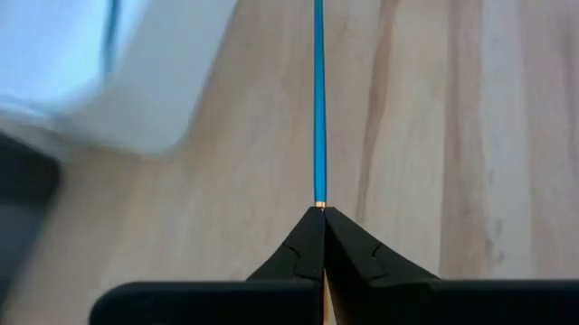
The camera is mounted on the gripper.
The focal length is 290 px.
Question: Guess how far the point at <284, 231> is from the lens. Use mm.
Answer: 167 mm

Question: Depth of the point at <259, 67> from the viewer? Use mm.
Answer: 202 mm

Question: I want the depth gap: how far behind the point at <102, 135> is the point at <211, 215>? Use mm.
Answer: 34 mm

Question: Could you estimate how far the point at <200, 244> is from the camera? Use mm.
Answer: 169 mm

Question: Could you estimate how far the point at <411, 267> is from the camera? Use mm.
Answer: 63 mm

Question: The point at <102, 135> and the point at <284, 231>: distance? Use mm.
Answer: 105 mm

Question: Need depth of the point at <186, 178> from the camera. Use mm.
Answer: 181 mm

